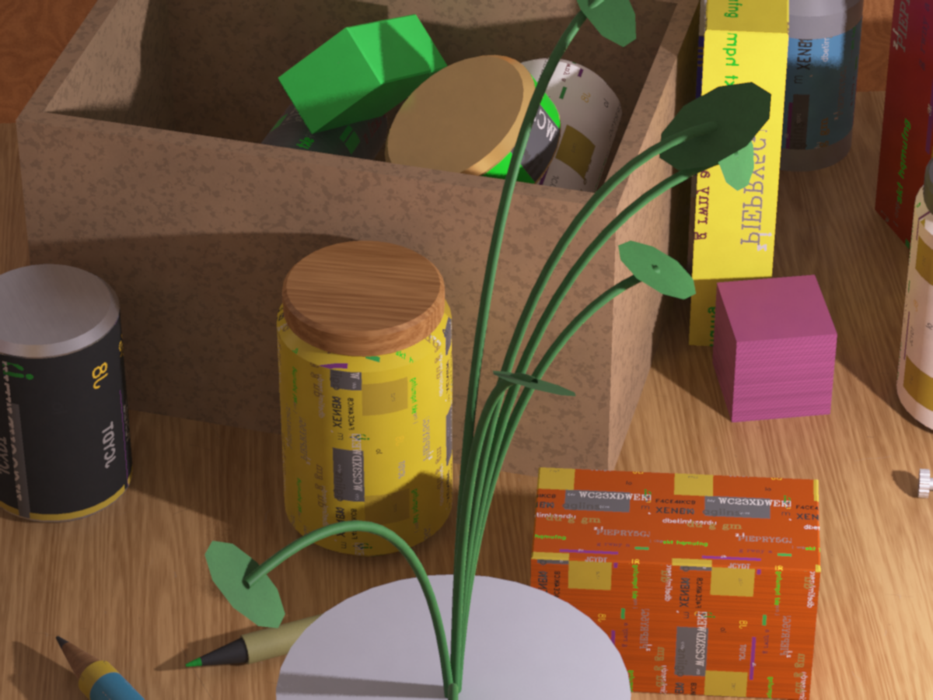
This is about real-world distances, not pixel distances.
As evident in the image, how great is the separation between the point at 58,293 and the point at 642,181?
0.948ft

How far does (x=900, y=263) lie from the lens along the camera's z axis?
69.41 inches

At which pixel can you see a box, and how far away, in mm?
(687, 575), 1444 mm

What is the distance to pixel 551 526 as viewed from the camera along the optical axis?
4.797 ft

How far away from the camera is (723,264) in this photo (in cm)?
166.9

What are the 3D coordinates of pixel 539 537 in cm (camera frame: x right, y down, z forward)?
(3.3, 8.5, 145.6)

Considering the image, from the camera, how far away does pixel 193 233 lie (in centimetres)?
158.0

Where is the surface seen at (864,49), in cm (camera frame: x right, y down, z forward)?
(27.2, -20.5, 219.5)

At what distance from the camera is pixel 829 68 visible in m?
1.796

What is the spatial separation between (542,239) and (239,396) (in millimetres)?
200

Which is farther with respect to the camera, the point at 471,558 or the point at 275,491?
the point at 275,491

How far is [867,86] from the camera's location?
7.264 feet

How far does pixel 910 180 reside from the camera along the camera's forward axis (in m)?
1.752

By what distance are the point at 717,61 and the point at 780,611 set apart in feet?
0.978

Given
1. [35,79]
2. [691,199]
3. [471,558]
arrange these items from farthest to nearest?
[35,79] > [691,199] > [471,558]

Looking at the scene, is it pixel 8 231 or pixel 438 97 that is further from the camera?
pixel 8 231

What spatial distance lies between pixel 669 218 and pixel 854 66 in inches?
8.01

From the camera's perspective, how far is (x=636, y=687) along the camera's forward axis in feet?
4.881

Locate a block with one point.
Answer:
(774, 348)
